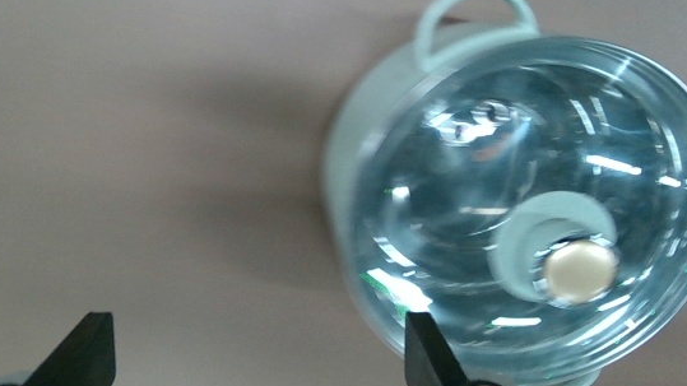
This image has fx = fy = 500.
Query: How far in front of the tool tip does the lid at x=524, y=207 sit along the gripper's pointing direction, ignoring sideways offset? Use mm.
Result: 115 mm.
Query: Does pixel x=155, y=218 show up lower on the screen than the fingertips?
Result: No.
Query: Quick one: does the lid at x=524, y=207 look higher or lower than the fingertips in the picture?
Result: The lid at x=524, y=207 is higher in the picture.
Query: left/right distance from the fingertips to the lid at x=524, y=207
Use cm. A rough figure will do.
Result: For the lid at x=524, y=207: 14 cm to the right.
